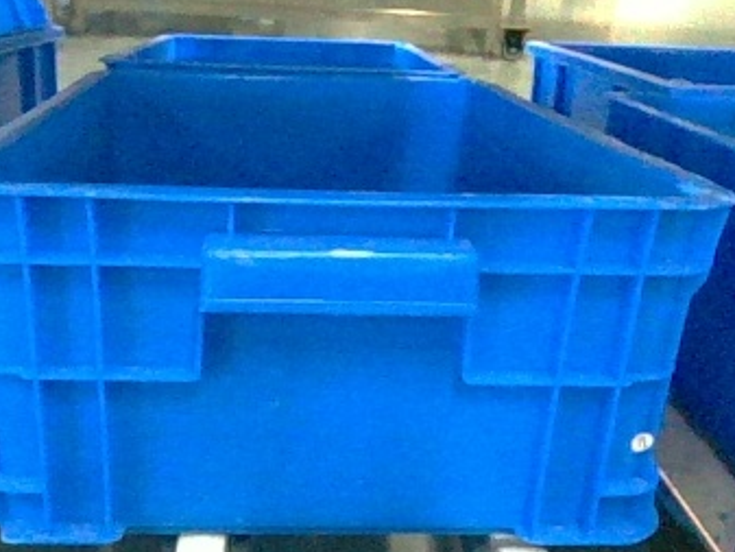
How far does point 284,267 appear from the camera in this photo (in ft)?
1.083

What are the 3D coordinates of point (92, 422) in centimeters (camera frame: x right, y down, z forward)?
(-11.7, 6.2, 36.3)

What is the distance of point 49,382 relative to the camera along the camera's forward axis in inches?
13.97

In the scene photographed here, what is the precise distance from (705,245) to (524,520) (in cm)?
14.4

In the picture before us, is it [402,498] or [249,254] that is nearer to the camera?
[249,254]

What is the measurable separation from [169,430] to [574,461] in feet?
0.588

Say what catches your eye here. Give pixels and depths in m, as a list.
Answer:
- blue container [326, 326]: 0.356 m

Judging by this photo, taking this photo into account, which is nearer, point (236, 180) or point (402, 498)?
point (402, 498)

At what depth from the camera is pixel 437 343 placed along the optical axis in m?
0.365

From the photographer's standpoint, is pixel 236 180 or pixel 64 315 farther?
pixel 236 180

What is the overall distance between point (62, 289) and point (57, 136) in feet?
0.710

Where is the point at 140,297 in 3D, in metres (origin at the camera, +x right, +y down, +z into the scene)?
(-0.091, 0.009, 0.343)

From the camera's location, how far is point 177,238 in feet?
1.098

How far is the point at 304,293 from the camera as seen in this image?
1.096ft

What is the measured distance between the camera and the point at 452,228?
342mm

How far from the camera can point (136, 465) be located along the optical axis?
1.225ft

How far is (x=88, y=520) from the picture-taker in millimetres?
376

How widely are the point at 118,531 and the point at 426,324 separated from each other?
16.3 centimetres
